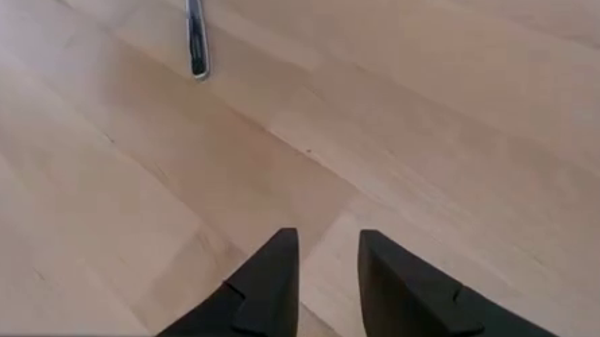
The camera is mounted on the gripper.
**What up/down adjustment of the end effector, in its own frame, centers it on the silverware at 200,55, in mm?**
up by 34

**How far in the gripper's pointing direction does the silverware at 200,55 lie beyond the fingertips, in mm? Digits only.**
143

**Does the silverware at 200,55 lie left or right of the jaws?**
left

